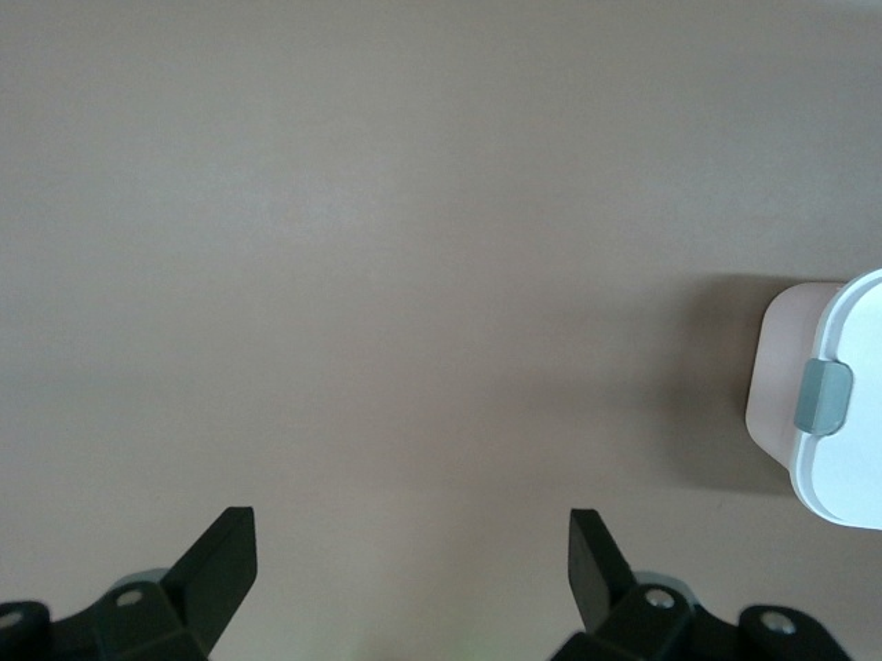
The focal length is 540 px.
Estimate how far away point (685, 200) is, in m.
0.579
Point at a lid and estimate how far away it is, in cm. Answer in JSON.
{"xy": [837, 455], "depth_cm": 47.0}
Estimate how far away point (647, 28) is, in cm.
55.0
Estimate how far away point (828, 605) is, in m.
0.658
